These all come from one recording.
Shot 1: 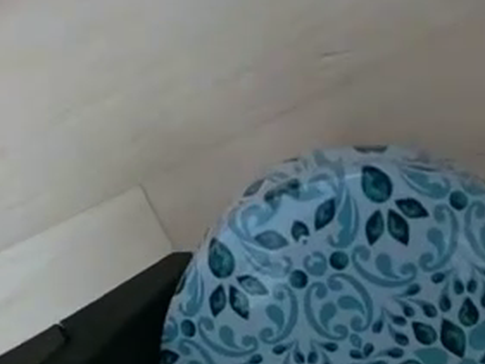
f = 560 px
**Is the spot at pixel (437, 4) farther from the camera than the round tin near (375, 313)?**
Yes.

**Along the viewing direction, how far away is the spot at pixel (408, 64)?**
It's roughly 10.2 cm from the lens.

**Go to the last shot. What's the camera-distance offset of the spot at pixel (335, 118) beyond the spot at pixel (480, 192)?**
by 3.5 cm

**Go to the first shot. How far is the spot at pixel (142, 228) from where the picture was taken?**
Around 11.5 cm.

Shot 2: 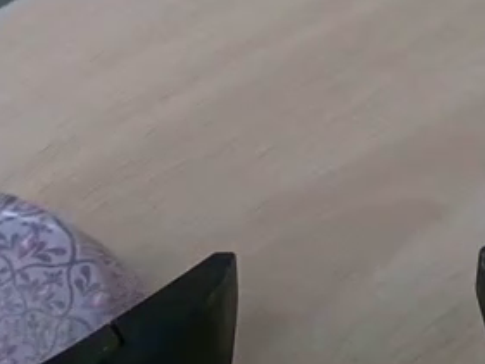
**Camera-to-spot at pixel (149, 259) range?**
Roughly 13.0 cm from the viewpoint.

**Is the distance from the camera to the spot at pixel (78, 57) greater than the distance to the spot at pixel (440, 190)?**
Yes.

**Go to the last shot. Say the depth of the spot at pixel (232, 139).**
Looks like 13.8 cm.

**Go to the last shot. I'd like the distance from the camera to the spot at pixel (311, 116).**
Maybe 13.8 cm.

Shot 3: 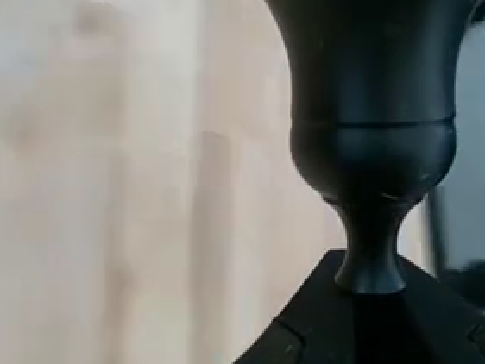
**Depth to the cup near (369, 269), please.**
It's roughly 9.2 cm from the lens.

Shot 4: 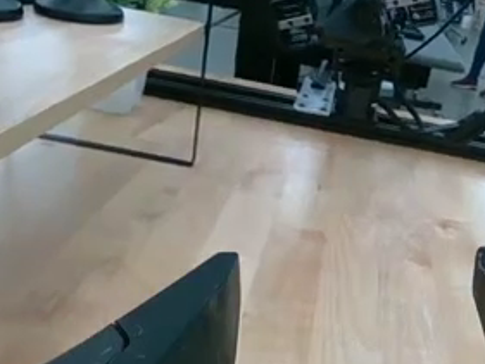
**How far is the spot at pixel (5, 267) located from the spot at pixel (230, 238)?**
It's about 16.6 cm.

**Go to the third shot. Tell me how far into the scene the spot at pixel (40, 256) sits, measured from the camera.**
Its depth is about 31.0 cm.

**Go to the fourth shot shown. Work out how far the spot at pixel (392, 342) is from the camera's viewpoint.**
The spot at pixel (392, 342) sits about 36.8 cm away.

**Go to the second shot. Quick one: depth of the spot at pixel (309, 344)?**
The camera is 11.8 cm from the spot at pixel (309, 344).

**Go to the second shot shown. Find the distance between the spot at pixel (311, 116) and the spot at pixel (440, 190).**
~3.6 cm

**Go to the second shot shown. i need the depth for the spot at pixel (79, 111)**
I'd say 14.6 cm.

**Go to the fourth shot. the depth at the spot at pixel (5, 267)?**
Depth: 39.6 cm.

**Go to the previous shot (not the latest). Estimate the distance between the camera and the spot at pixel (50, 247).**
It's 31.3 cm away.

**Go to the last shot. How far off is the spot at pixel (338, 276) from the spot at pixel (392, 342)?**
About 7.7 cm apart.

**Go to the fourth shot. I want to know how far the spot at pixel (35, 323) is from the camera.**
35.0 cm or so.

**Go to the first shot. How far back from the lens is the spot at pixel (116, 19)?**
That's 10.7 cm.

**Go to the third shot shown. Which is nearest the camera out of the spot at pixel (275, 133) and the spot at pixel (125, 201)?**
The spot at pixel (125, 201) is nearer.

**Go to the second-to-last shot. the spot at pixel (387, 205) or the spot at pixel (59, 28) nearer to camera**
The spot at pixel (387, 205).

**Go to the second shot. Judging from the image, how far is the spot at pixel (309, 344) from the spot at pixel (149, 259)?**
Close to 4.1 cm.

